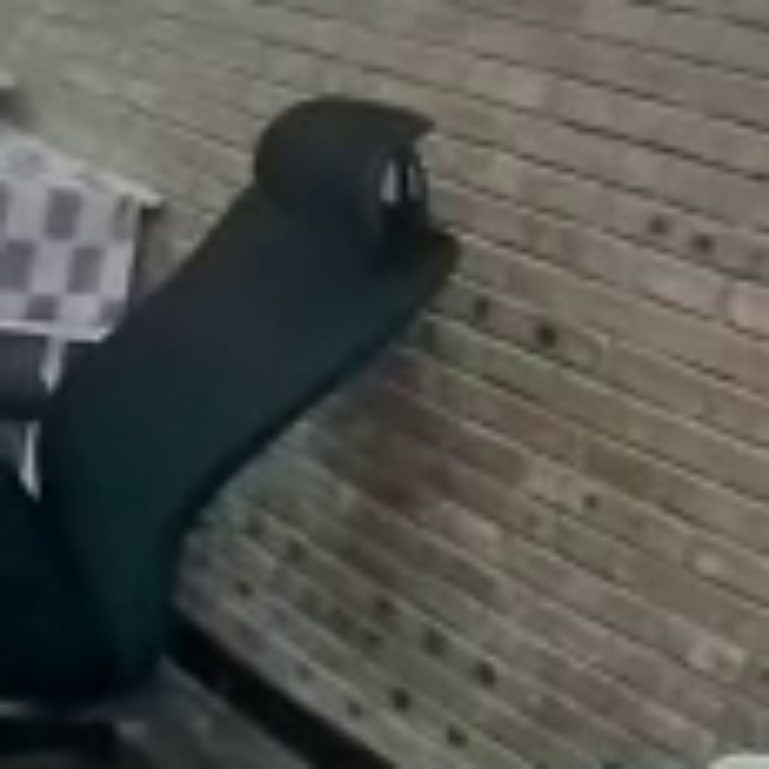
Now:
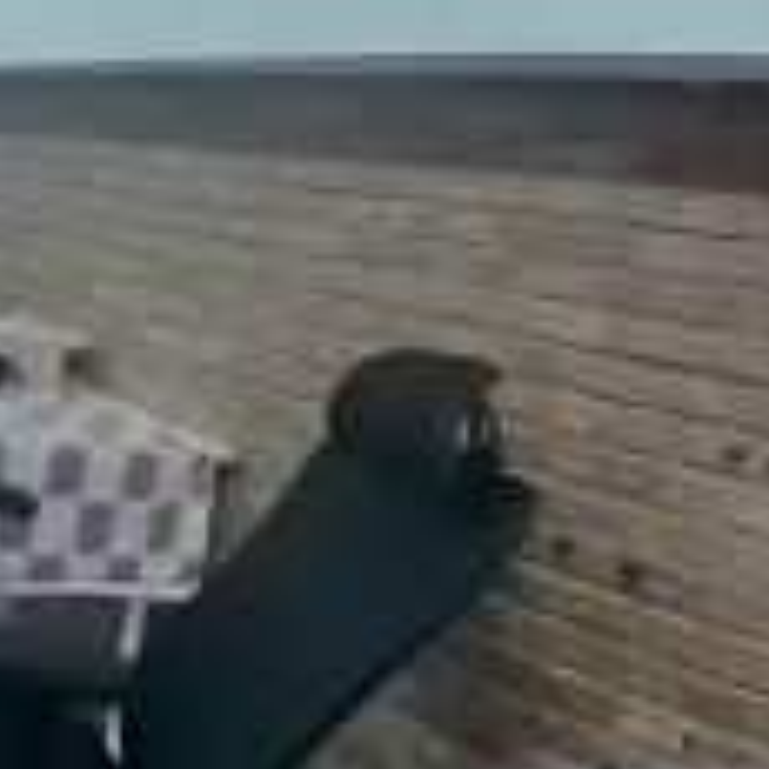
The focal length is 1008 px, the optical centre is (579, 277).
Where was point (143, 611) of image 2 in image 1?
[62, 350]
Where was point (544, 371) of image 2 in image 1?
[476, 130]
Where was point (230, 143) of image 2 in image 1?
out of view
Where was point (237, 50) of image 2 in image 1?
out of view
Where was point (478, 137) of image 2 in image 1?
out of view
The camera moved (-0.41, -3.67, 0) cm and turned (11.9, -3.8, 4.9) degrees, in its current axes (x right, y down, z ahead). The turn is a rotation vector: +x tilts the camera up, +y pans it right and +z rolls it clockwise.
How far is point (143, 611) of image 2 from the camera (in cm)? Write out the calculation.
In image 1: (62, 350)
Lens distortion: too large to triangulate
Estimated depth ≈ 156.2 cm
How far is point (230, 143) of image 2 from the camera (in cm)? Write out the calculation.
In image 1: out of view, so can't triangulate
Estimated depth ≈ 189.1 cm
